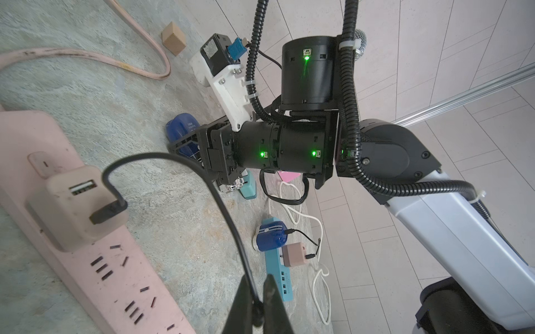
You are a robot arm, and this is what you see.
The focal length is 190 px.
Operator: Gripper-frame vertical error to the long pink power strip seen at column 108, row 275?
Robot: down: 4.8 centimetres
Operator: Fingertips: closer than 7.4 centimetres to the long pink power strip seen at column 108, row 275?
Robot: no
